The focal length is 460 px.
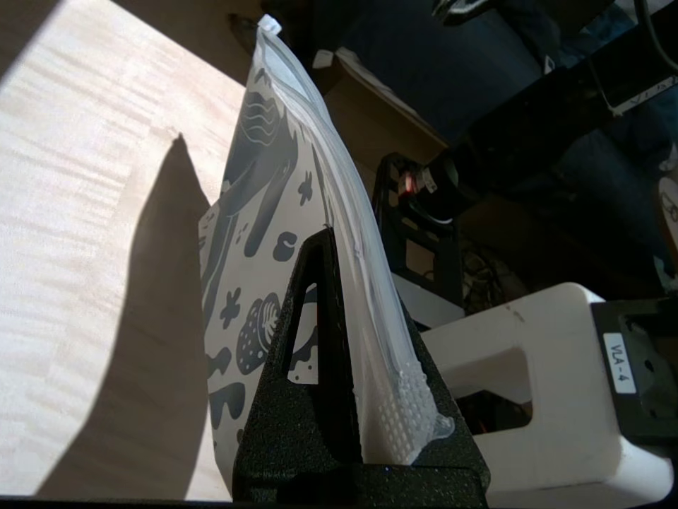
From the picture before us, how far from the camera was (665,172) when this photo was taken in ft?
7.430

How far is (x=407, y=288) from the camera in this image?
0.585m

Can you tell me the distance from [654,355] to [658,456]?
0.062m

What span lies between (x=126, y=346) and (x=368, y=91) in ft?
4.577

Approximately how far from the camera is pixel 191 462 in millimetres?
230

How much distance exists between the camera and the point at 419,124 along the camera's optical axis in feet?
5.088

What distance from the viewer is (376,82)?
144.4 centimetres

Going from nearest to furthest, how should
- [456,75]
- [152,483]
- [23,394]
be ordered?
[23,394]
[152,483]
[456,75]

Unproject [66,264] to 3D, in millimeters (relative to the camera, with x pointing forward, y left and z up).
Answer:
(227, 143, -5)

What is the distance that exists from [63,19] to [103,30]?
0.084 feet

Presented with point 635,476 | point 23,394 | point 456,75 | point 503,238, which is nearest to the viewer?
point 23,394

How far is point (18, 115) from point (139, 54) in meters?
0.106

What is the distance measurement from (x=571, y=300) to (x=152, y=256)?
292mm

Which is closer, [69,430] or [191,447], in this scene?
[69,430]

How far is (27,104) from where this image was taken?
9.73 inches

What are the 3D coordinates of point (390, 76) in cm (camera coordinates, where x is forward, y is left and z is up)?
(142.6, -15.4, 54.2)

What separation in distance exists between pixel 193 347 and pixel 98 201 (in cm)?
10.0

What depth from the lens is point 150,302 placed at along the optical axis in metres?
0.250

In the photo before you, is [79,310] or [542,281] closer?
[79,310]

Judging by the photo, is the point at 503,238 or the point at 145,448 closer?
the point at 145,448

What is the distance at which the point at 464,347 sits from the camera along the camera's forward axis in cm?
41.5

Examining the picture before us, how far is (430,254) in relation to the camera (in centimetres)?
67.4

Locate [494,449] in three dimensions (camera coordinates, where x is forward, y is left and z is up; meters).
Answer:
(0.346, -0.113, -0.143)
